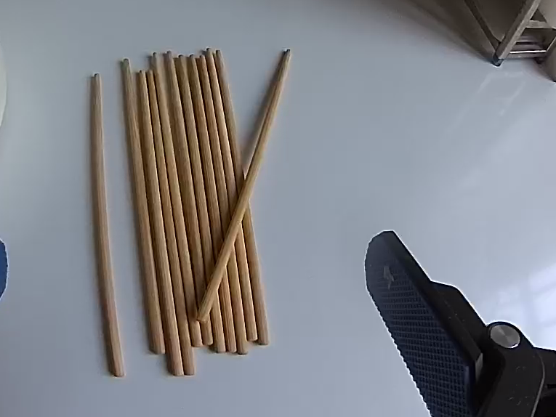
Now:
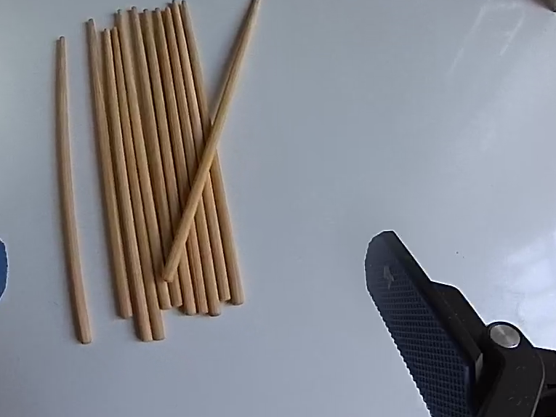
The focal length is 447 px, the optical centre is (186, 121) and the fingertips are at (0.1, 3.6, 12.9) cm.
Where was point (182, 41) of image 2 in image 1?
[216, 91]
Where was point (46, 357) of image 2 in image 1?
[77, 386]
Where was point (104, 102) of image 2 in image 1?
[139, 144]
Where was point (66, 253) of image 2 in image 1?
[100, 289]
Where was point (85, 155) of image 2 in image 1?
[120, 195]
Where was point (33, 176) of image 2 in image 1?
[65, 209]
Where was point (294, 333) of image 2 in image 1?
[313, 372]
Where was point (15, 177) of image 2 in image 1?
[46, 209]
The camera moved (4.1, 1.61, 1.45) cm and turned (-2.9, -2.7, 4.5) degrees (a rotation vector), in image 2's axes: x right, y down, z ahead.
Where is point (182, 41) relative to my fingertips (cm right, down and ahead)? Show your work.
Match in image 1: (216, 91)
Lens distortion: small
Corrected for the turn = (216, 91) rotated by (2.9, 2.7, -4.5) degrees = (234, 65)
Shift in x = 234 − 182 = 52 px
Pixels from centre = 234 − 186 = 48 px
Depth = (focal length × move right − pixels from centre × move ahead) ÷ shift = (447 × 4.1 − 48 × 1.45) ÷ 52 = (1832.7 − 69.6) ÷ 52 = 1763.1 ÷ 52 = 33.9 cm
Right of the camera = (x − centre x) × depth ÷ focal length = (182 − 186) × 33.9 ÷ 447 = -0.3 cm
Down from the camera = (y − centre y) × depth ÷ focal length = (41 − 121) × 33.9 ÷ 447 = -6.1 cm
Offset = (right, down, depth) − fingertips = (-0.3, -6.1, 33.9) − (0.1, 3.6, 12.9) = (-0.4, -9.7, 21.0) cm
If I closed now, would that point be between the fingertips? no
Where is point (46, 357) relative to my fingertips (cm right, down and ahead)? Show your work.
Match in image 1: (77, 386)
Lens distortion: too large to triangulate
Depth by eye ≈ 23.6 cm
Right of the camera ≈ -8.5 cm
Down from the camera ≈ 14.4 cm
Offset = (right, down, depth) − fingertips = (-8.5, 14.4, 23.6) − (0.1, 3.6, 12.9) = (-8.6, 10.8, 10.7) cm
If I closed now, would that point be between the fingertips? no
